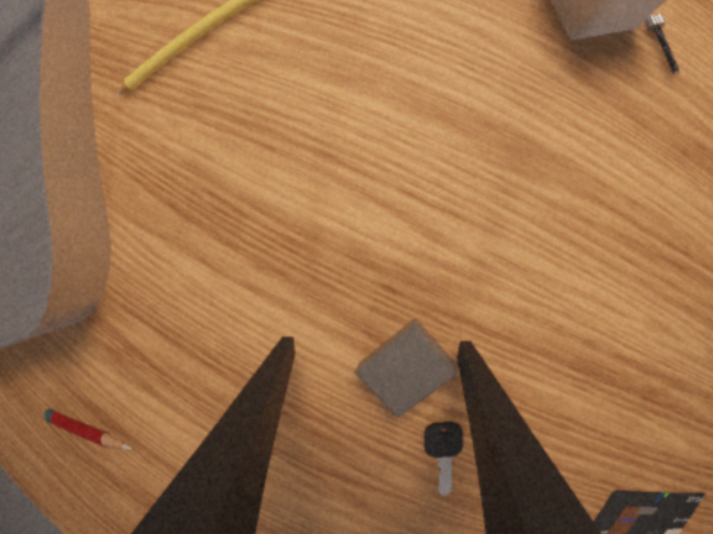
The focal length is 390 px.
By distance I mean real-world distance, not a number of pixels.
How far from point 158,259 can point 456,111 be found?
168mm

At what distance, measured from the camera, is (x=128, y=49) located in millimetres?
186

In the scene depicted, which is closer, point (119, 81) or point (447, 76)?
point (447, 76)

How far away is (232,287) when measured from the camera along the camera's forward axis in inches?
7.32

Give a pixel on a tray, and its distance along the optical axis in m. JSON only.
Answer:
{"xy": [3, 179], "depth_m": 0.214}

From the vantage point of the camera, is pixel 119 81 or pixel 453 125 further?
pixel 119 81

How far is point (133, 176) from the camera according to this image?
7.52 inches

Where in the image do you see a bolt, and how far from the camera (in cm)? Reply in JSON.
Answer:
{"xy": [656, 27], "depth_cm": 12.7}

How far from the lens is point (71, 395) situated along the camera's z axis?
8.67 inches

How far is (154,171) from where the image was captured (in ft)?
0.617

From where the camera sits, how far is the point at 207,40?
0.577ft

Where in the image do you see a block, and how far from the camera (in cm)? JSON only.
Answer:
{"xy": [406, 367], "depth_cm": 15.8}

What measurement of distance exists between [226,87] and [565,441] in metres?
0.250

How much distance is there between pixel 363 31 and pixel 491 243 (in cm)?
11.7

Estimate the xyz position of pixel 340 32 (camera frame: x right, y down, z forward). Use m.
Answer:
(-0.009, -0.112, 0.164)

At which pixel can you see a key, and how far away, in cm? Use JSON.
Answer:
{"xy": [444, 449], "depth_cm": 17.2}

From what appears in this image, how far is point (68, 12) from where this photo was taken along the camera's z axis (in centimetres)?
16.7

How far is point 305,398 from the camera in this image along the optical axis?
0.185 meters

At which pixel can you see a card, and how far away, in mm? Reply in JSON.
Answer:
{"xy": [644, 520], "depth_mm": 160}

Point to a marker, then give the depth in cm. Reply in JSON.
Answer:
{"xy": [84, 430], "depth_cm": 20.9}

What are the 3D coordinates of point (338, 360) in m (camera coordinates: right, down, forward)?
(-0.008, 0.044, 0.180)

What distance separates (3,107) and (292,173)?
281 millimetres
